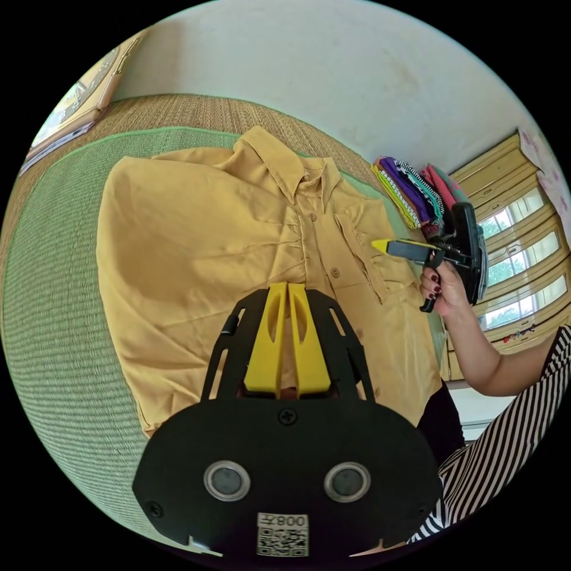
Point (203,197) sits 6.7 inches from the camera.
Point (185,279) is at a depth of 5.7 inches.
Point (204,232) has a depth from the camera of 6.5 inches.
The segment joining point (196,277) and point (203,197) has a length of 4.1 inches.
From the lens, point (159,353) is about 4.5 inches away.
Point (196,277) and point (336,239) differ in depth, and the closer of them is point (196,277).
